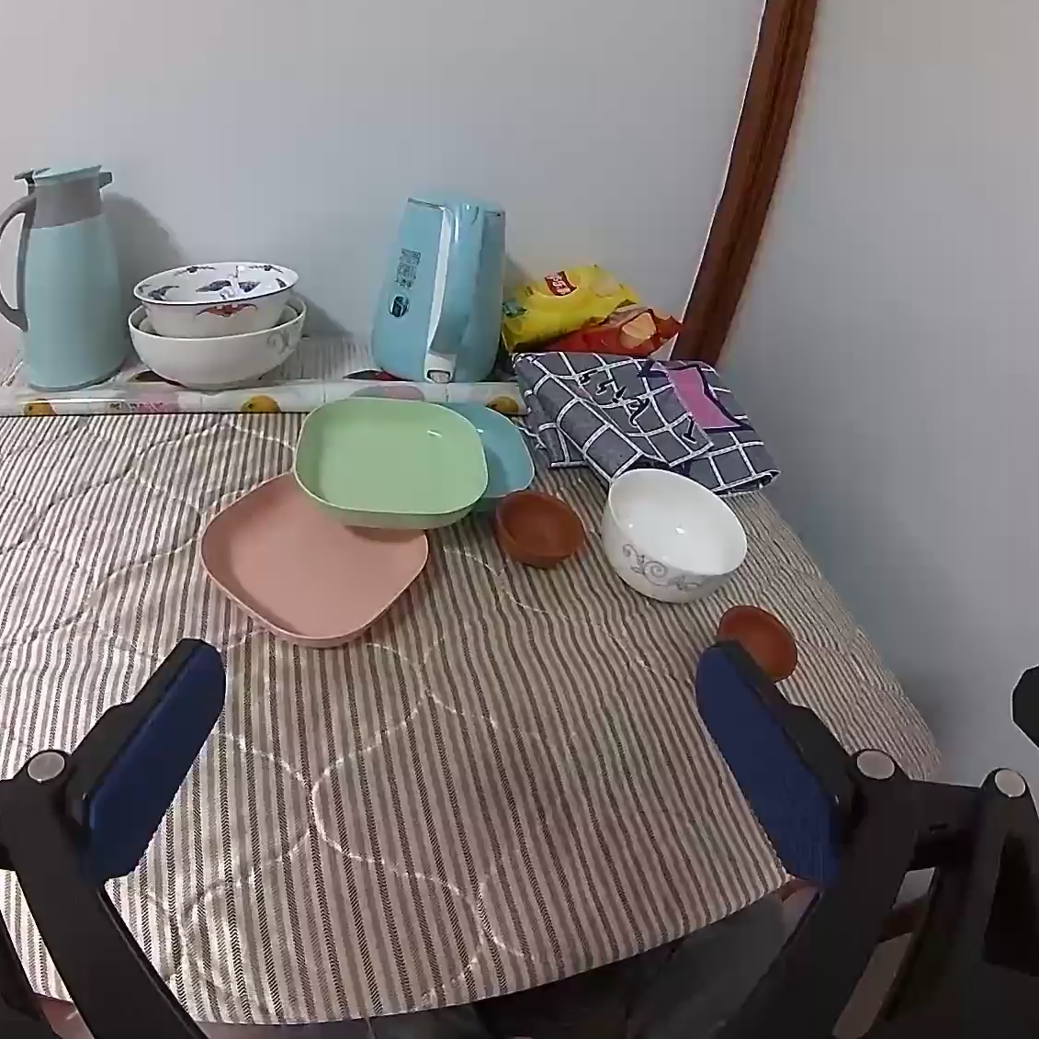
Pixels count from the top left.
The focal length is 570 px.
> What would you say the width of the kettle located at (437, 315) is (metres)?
~0.128 m.
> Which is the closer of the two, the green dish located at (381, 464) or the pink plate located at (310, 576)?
The pink plate.
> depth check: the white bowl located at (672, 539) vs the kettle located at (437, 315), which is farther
The kettle.
